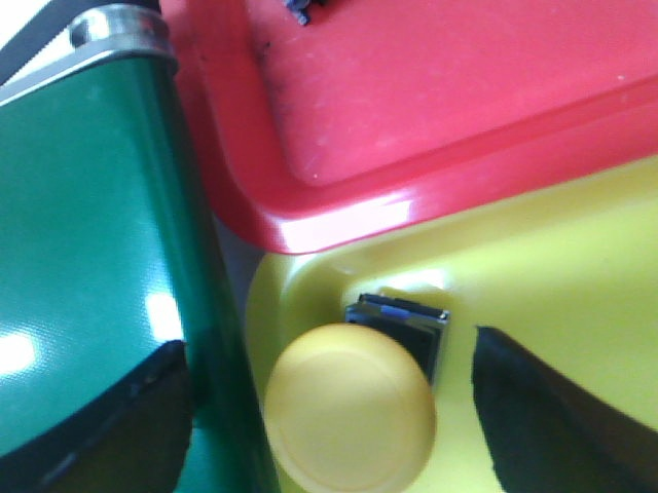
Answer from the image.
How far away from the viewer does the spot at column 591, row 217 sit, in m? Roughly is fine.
Around 0.16m

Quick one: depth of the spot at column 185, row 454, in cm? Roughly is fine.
Around 11cm

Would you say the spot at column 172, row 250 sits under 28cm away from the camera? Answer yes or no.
Yes

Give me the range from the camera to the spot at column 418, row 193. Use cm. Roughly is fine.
Around 15cm

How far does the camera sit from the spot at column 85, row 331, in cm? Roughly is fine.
Around 14cm

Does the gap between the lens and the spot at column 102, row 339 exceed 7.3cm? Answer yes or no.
Yes

